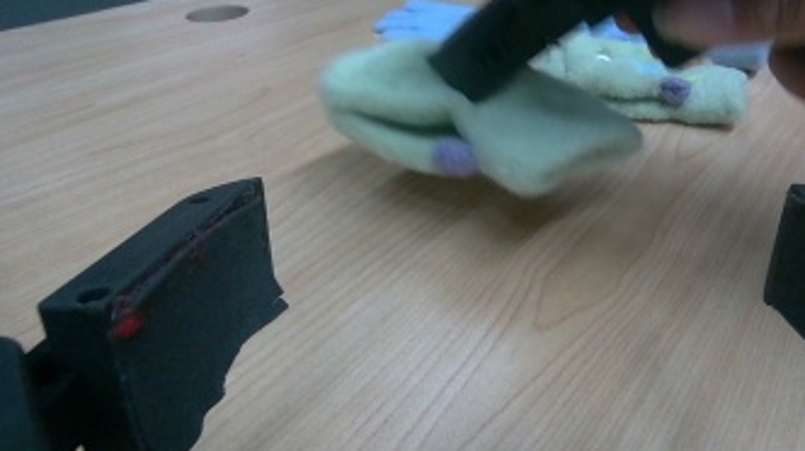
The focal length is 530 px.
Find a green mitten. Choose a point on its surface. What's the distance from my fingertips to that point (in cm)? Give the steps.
Where the fingertips would meet: pixel (515, 219), depth: about 11.4 cm
Green mitten: pixel (539, 134), depth: about 18.4 cm
Ahead = object depth - fingertip depth = 18.4 - 11.4 = 7.0 cm
Right of the fingertips: about 1.5 cm
Down from the fingertips: about -2.5 cm
Distance = sqrt(ahead^2 + right^2 + down^2) = sqrt(7.0^2 + 1.5^2 + (-2.5)^2) = 7.6 cm
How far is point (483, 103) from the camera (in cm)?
18.5
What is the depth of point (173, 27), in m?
0.41
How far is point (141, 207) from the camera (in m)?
0.22
